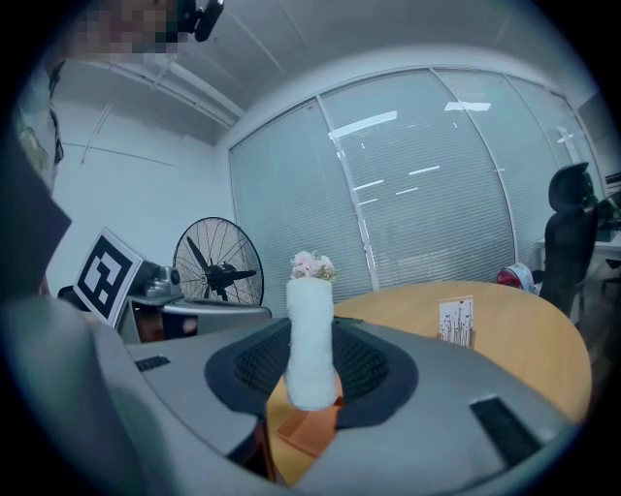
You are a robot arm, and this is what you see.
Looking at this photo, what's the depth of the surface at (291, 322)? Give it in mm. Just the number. 106
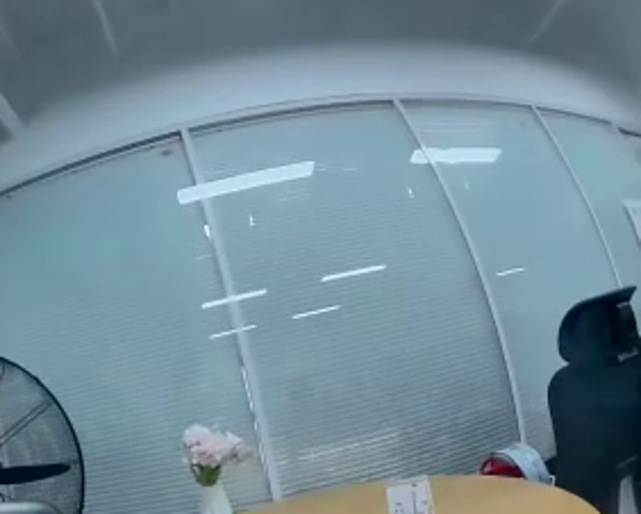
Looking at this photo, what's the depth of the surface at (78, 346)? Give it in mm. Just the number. 1081
